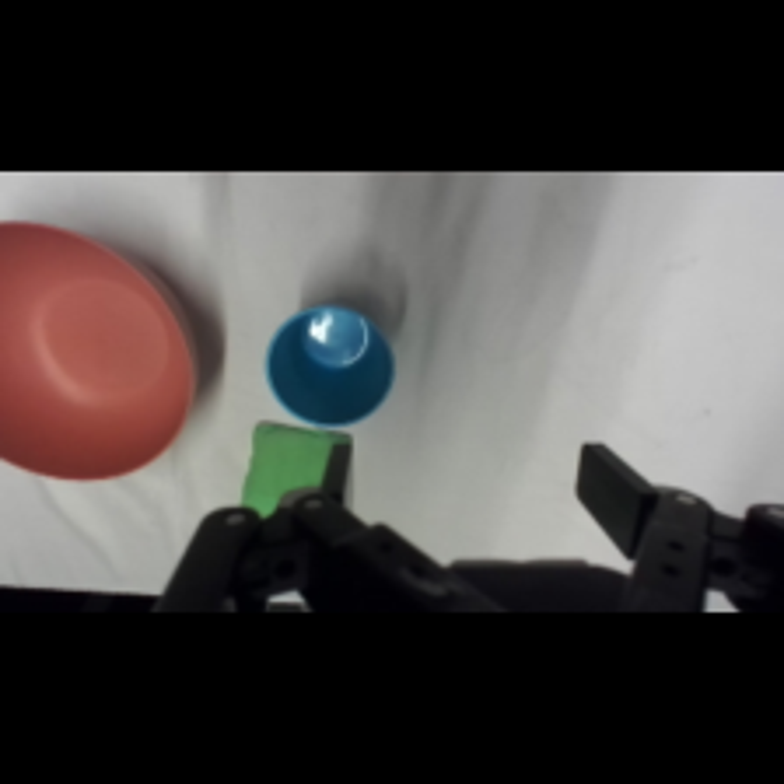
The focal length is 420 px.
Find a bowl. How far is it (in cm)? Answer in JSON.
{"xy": [89, 372], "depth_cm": 32.8}
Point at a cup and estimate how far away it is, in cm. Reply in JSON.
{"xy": [330, 365], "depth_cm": 34.1}
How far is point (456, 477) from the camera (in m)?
0.390
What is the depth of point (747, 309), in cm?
34.9
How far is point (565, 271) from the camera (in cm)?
32.8
